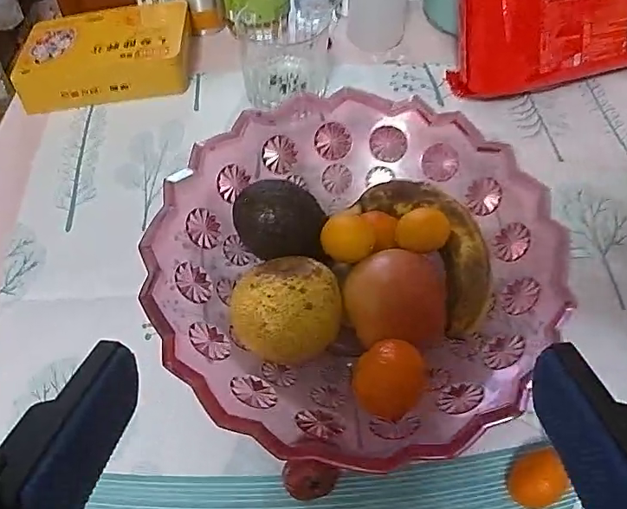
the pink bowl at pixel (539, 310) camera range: 0.317 m.
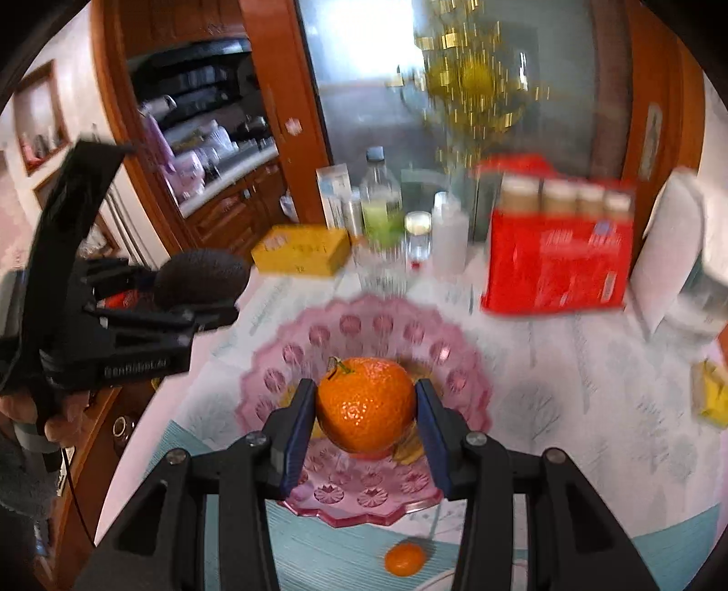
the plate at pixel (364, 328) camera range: 0.372 m.
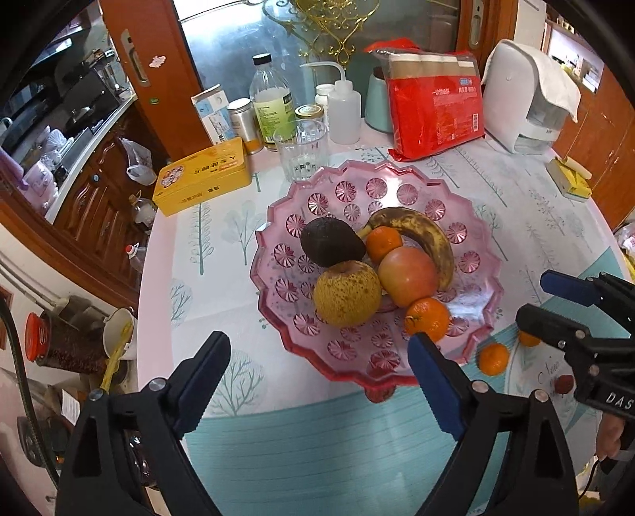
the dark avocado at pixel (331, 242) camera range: 0.257 m.
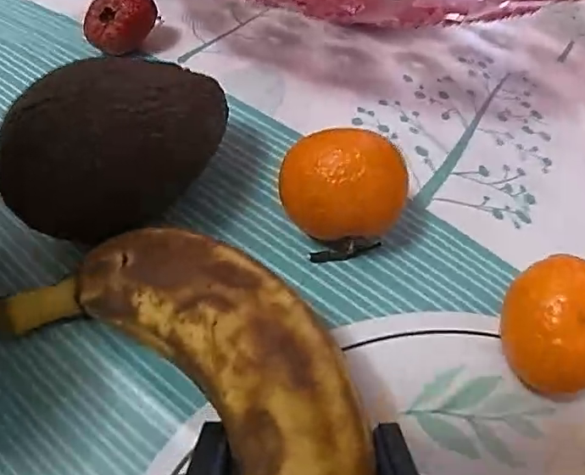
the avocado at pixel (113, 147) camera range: 0.134 m.
